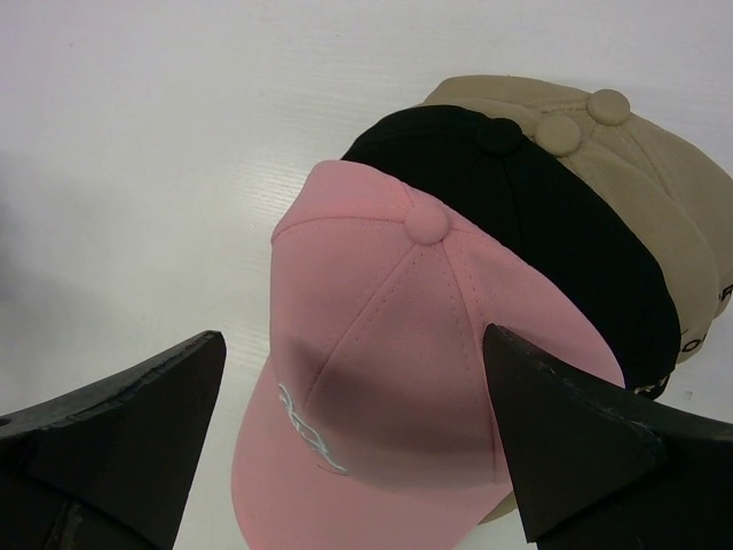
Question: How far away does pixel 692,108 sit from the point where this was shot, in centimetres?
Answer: Looks like 25.0 centimetres.

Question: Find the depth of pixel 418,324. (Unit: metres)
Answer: 0.164 metres or so.

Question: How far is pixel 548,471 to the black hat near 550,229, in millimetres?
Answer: Somewhere around 97 millimetres.

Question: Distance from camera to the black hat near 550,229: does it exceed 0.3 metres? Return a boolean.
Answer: False

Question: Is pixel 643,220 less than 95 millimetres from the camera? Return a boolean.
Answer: False

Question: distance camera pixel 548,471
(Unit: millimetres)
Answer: Depth: 96 millimetres.

